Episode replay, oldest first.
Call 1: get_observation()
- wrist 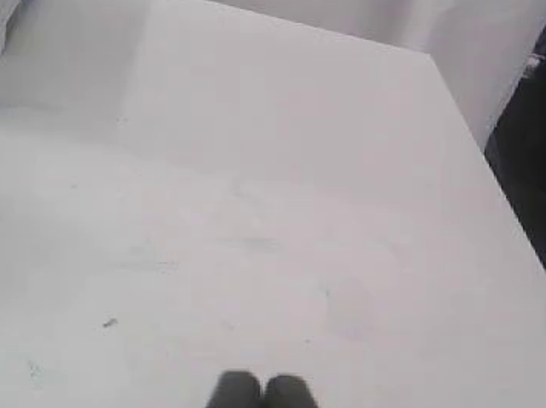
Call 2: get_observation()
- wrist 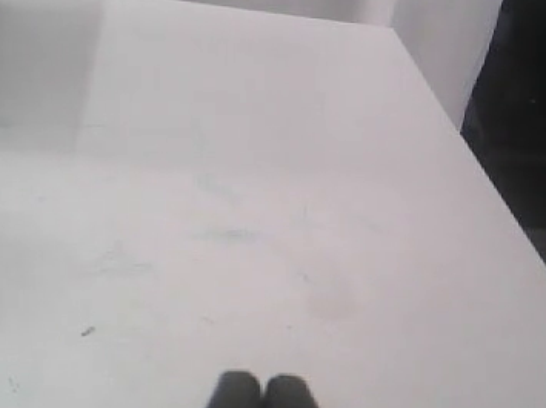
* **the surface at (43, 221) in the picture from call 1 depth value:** 39.8 cm
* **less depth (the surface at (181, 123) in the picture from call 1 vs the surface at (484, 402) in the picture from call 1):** The surface at (484, 402) in the picture from call 1
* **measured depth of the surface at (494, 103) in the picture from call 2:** 214.0 cm
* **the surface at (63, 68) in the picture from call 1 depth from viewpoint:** 54.3 cm
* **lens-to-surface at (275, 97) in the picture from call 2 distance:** 59.7 cm
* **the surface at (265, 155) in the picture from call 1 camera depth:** 51.9 cm
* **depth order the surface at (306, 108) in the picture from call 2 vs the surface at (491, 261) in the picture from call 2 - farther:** The surface at (306, 108) in the picture from call 2
